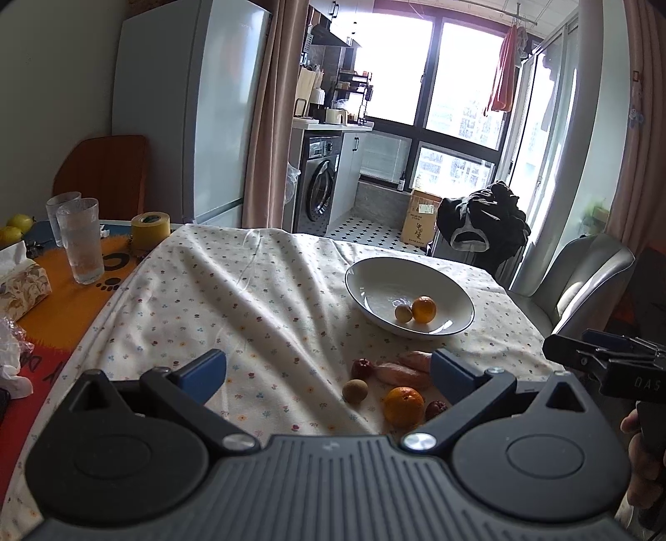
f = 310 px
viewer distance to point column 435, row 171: 272 cm.
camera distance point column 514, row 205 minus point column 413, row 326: 75 cm.
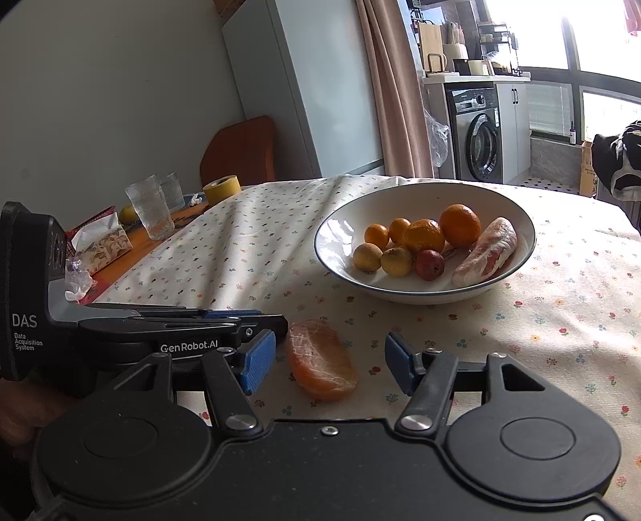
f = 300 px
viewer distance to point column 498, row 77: 145 cm.
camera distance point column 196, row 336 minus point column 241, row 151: -103 cm.
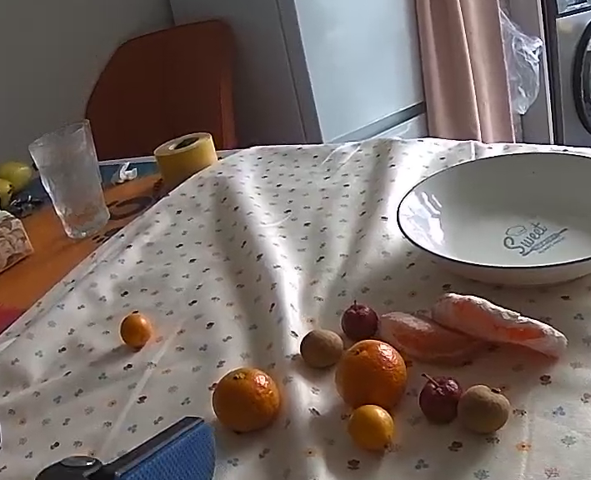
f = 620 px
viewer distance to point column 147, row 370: 45 cm.
